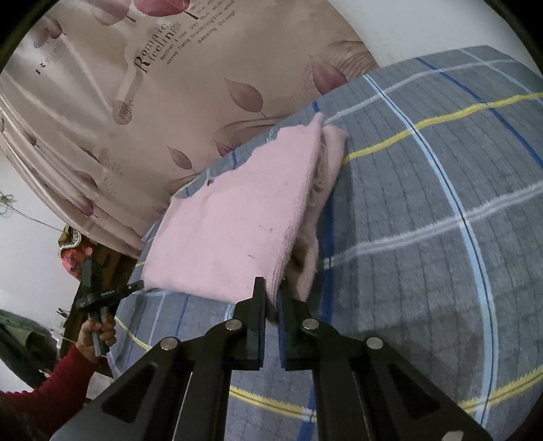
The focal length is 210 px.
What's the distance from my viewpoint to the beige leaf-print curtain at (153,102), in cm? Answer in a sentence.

The camera is 35.1 centimeters from the beige leaf-print curtain at (153,102).

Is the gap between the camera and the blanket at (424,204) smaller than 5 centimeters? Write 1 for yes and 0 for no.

0

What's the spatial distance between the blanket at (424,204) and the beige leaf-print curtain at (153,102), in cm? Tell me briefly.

Around 51.6 centimeters, point to point.

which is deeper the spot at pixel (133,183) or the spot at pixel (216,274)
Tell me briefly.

Probably the spot at pixel (133,183).

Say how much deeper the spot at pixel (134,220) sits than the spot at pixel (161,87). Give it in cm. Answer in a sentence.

It's 47.3 centimeters farther away.

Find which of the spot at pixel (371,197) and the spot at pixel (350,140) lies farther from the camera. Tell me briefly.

The spot at pixel (350,140), I'd say.

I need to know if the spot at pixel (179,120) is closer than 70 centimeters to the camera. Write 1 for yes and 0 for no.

1

